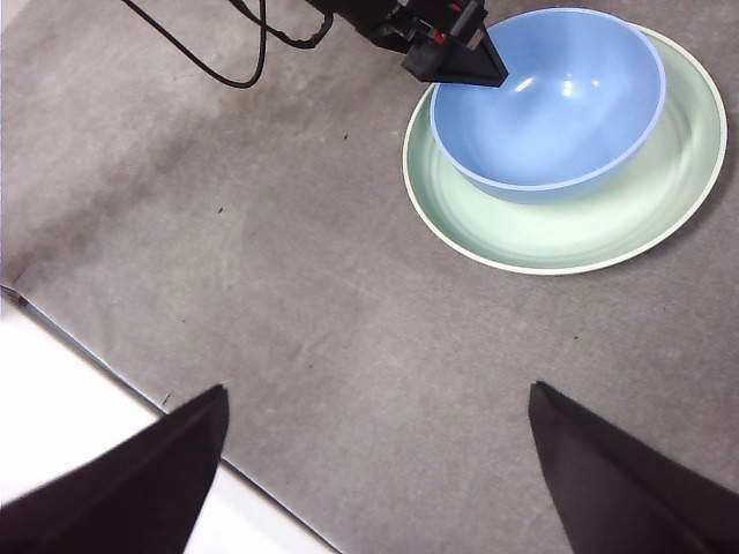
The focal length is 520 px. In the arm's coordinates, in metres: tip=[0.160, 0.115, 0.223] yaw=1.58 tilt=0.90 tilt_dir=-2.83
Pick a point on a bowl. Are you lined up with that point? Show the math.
Bowl: pixel (553, 99)
Where the gripper would land if it went straight down: (502, 485)
Gap right in the picture ≈ 0.064 m
Gap up in the picture ≈ 0.259 m
Picture right, in the arm's axes = (cos(yaw), sin(yaw)) = (cos(1.58), sin(1.58)) = (-0.009, 1.000)
Picture up, in the arm's axes = (-sin(yaw), cos(yaw)) = (-1.000, -0.009)
Move = gap right × picture right + gap up × picture up = 0.064 × (-0.009, 1.000) + 0.259 × (-1.000, -0.009) = (-0.260, 0.062) m
Goal = tip + move = (0.160, 0.115) + (-0.260, 0.062) = (-0.100, 0.177) m
Distance to move = √((-0.260)² + 0.062²) = 0.267 m
Lined up (within 0.02 m)? 0.267 ≥ 0.02, so no
